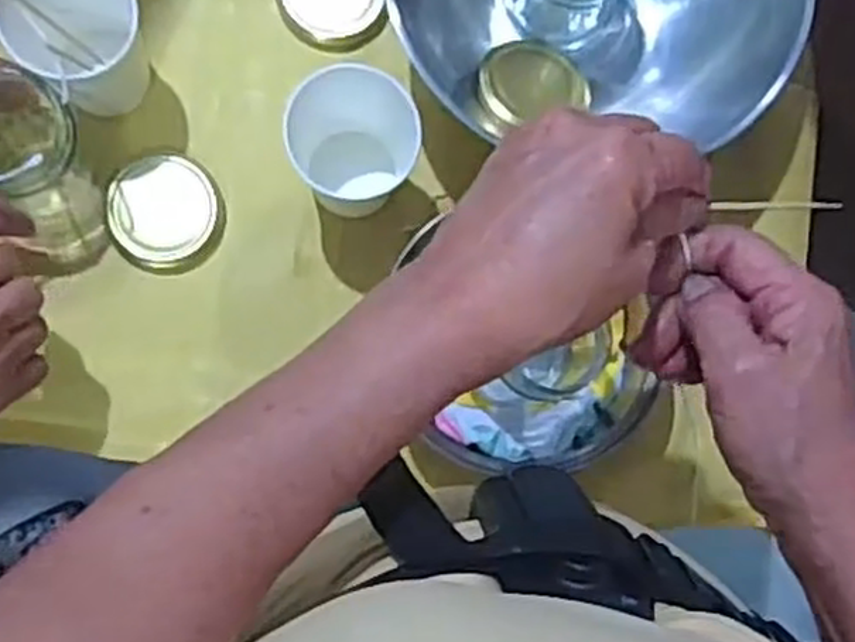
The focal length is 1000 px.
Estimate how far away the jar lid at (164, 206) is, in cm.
61.6
